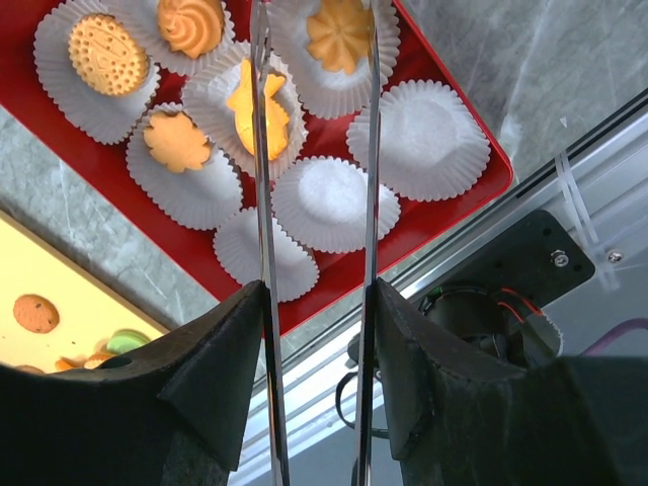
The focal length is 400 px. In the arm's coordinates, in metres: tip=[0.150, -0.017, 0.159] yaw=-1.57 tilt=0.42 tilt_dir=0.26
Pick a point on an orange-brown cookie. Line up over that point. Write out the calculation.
Orange-brown cookie: at (34, 313)
Going straight down, the gripper lands at: (350, 171)
Error right in the picture ≈ -0.293 m
Error up in the picture ≈ -0.143 m
Picture right, in the arm's axes = (cos(yaw), sin(yaw)) = (cos(-1.57), sin(-1.57)) = (0.001, -1.000)
Picture up, in the arm's axes = (-sin(yaw), cos(yaw)) = (1.000, 0.001)
Move = error right × picture right + error up × picture up = -0.293 × (0.001, -1.000) + (-0.143) × (1.000, 0.001) = (-0.143, 0.293) m
Target = tip + move = (0.150, -0.017) + (-0.143, 0.293) = (0.007, 0.276) m
Length of the move = √((-0.143)² + 0.293²) = 0.326 m
Lined up before the move (within 0.02 m)? 0.326 ≥ 0.02, so no
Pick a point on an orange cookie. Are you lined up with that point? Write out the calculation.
Orange cookie: at (106, 56)
Going straight down, the gripper lands at: (350, 171)
Error right in the picture ≈ -0.156 m
Error up in the picture ≈ 0.075 m
Picture right, in the arm's axes = (cos(yaw), sin(yaw)) = (cos(-1.57), sin(-1.57)) = (0.001, -1.000)
Picture up, in the arm's axes = (-sin(yaw), cos(yaw)) = (1.000, 0.001)
Move = error right × picture right + error up × picture up = -0.156 × (0.001, -1.000) + 0.075 × (1.000, 0.001) = (0.075, 0.156) m
Target = tip + move = (0.150, -0.017) + (0.075, 0.156) = (0.225, 0.139) m
Length of the move = √(0.075² + 0.156²) = 0.173 m
Lined up (within 0.02 m)? 0.173 ≥ 0.02, so no
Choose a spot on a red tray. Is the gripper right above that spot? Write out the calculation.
Red tray: at (99, 164)
Going straight down, the gripper lands at: (350, 171)
Error right in the picture ≈ -0.159 m
Error up in the picture ≈ 0.013 m
Picture right, in the arm's axes = (cos(yaw), sin(yaw)) = (cos(-1.57), sin(-1.57)) = (0.001, -1.000)
Picture up, in the arm's axes = (-sin(yaw), cos(yaw)) = (1.000, 0.001)
Move = error right × picture right + error up × picture up = -0.159 × (0.001, -1.000) + 0.013 × (1.000, 0.001) = (0.013, 0.159) m
Target = tip + move = (0.150, -0.017) + (0.013, 0.159) = (0.163, 0.142) m
Length of the move = √(0.013² + 0.159²) = 0.160 m
Lined up (within 0.02 m)? 0.160 ≥ 0.02, so no
